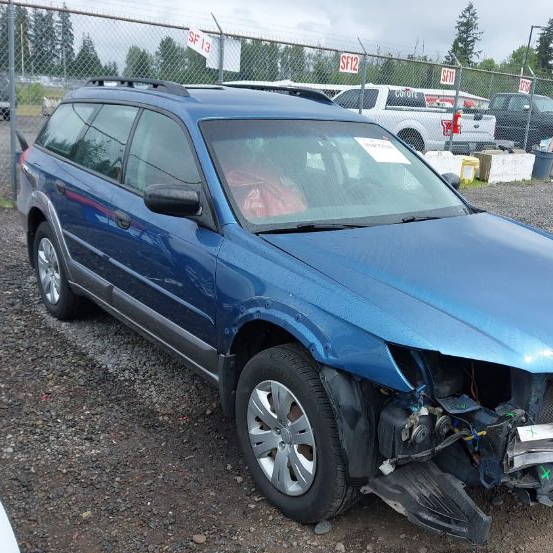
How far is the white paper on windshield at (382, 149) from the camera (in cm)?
404.7
